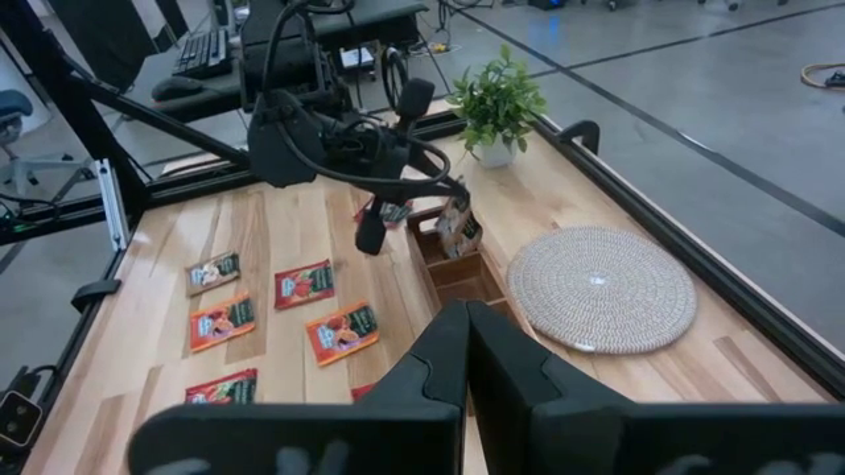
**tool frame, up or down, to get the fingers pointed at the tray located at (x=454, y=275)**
down

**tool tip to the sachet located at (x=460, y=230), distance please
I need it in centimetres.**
39.1 centimetres

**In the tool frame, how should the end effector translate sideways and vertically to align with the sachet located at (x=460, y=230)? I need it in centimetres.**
right: 3.2 centimetres, then down: 10.8 centimetres

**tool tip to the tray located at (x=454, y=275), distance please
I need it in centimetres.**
39.1 centimetres

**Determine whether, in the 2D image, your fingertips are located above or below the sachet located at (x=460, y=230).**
below

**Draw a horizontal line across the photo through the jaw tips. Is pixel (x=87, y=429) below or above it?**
below

